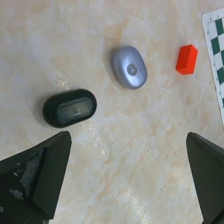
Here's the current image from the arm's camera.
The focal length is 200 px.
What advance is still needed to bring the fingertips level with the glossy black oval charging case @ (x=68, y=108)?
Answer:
6.9 centimeters
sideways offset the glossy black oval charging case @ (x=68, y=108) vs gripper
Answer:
6.6 centimeters left
